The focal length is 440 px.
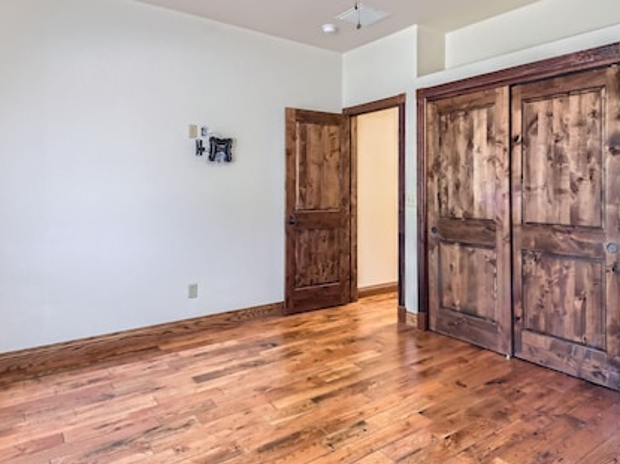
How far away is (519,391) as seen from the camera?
2.80m

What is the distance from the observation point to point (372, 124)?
528cm

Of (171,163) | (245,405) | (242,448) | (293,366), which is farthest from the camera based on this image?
(171,163)

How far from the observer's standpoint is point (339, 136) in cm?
480

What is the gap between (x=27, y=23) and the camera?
3.22 m

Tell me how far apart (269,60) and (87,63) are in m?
1.66

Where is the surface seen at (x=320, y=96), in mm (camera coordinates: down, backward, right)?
(-1502, -4694, 122)

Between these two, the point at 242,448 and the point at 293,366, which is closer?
the point at 242,448

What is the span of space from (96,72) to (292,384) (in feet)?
9.23

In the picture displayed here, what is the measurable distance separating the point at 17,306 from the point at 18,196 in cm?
80

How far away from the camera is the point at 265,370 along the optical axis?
10.6ft

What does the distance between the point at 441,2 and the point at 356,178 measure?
2059 mm

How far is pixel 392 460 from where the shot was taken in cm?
215

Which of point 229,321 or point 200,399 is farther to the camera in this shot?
point 229,321

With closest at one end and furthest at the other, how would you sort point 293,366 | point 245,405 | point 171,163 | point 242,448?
point 242,448
point 245,405
point 293,366
point 171,163

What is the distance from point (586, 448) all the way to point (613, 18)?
2.87 metres

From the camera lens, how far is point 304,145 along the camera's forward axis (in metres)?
4.60

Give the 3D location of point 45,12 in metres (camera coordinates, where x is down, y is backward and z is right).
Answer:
(-1.64, -3.27, -1.96)

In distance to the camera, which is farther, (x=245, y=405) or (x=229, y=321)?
(x=229, y=321)

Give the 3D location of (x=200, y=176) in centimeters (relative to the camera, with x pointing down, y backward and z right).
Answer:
(-52, -407, -99)

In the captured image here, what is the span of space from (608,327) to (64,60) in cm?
430

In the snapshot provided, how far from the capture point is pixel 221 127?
4145 mm

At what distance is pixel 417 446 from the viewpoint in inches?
88.4
